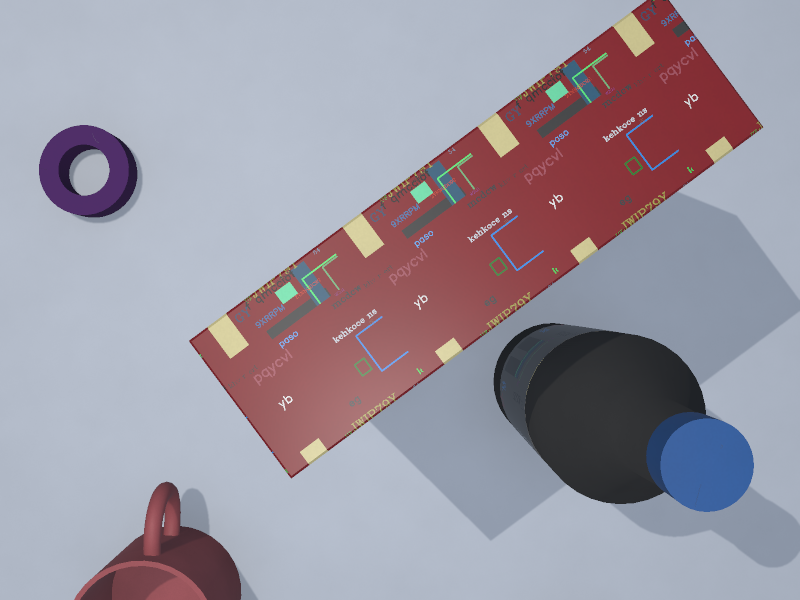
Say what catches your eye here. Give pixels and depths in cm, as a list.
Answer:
- box (475, 234): 31.5 cm
- bottle (619, 418): 35.5 cm

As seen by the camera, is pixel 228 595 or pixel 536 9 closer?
pixel 228 595

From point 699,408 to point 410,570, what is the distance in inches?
10.68

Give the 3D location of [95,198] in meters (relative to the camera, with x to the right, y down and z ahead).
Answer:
(-0.191, -0.064, 0.577)

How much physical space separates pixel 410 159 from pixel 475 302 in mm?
297

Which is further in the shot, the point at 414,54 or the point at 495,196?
the point at 414,54

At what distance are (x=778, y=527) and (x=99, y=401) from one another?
44.7cm

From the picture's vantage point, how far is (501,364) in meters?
0.570

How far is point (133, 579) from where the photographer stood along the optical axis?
592 millimetres

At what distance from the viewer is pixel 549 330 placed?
524mm

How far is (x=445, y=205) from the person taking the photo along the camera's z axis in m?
0.315

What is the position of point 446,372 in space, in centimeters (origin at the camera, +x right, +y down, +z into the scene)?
(3.0, 4.7, 59.7)

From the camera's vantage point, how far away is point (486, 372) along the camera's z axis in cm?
59.7

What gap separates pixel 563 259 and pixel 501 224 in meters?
0.024

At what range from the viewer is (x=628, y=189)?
315 millimetres

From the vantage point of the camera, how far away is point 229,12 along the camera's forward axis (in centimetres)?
59.6

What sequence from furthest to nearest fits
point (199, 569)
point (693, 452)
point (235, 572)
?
point (235, 572), point (199, 569), point (693, 452)

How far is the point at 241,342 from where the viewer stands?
0.315 meters
